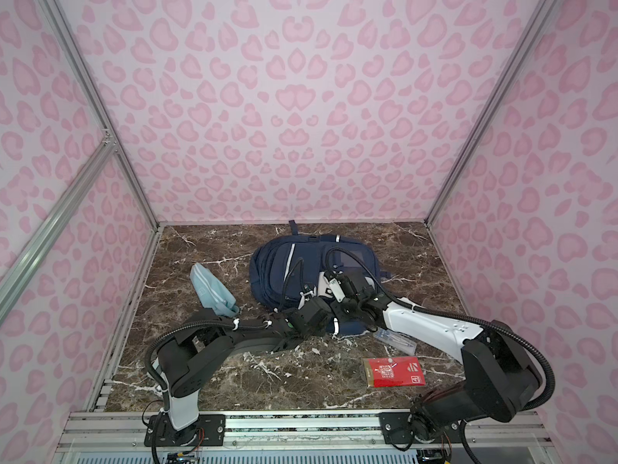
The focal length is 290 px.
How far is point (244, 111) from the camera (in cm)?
91.7
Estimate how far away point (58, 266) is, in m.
0.758
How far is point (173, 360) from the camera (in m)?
0.478
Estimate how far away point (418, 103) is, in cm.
90.1
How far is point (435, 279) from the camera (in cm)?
104.9
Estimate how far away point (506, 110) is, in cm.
85.9
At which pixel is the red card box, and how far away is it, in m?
(380, 372), 0.835 m
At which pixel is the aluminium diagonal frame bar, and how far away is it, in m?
(107, 145), 0.913 m
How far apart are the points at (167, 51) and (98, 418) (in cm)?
101.5
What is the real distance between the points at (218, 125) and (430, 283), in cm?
91.6
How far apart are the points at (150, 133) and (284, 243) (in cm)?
59.0
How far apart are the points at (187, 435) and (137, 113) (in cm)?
91.7
